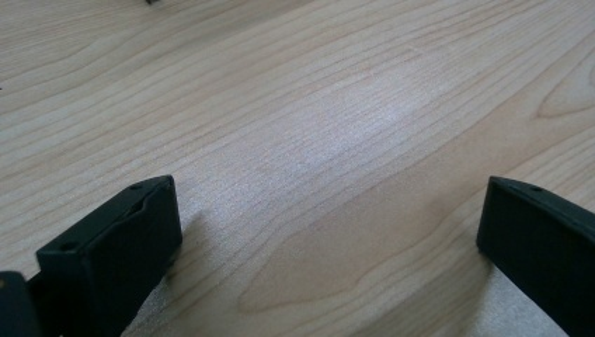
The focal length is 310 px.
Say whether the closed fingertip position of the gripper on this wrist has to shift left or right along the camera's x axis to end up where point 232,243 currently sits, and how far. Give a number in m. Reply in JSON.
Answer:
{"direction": "left", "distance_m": 0.030}

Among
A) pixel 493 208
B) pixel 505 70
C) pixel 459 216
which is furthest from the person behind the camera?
pixel 505 70

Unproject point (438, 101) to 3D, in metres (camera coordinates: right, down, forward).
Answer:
(0.056, -0.027, 0.122)

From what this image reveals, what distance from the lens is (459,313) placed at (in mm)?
88

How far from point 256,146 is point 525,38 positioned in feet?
0.433

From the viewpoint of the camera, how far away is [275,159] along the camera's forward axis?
0.110m

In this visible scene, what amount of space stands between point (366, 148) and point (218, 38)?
8.3 cm

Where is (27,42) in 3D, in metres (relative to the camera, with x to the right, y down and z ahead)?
(-0.120, -0.056, 0.135)

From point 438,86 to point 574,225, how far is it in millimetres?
79

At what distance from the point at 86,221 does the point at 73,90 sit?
0.291 ft

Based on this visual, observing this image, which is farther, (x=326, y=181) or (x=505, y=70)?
(x=505, y=70)

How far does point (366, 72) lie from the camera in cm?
12.8

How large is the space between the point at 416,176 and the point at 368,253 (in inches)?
1.30

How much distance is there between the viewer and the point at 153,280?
0.240 ft

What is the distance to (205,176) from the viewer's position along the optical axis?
107 mm

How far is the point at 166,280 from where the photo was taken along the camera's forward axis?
0.300 ft

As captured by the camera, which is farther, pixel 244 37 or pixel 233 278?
pixel 244 37

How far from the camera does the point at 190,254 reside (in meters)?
0.095

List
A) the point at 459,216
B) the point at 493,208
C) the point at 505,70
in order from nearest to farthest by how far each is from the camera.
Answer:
the point at 493,208 < the point at 459,216 < the point at 505,70

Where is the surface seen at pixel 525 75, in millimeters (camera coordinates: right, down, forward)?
(96, -40, 128)

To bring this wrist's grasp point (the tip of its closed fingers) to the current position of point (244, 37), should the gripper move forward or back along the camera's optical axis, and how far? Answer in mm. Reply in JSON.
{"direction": "forward", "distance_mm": 23}

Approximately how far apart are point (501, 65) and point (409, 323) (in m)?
0.114

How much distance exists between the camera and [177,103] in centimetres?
12.0

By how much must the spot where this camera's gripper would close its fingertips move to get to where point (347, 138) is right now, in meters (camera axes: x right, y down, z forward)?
(0.009, -0.019, 0.000)

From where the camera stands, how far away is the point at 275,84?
0.125m

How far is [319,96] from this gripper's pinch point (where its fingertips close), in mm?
38

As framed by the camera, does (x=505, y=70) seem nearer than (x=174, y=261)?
No
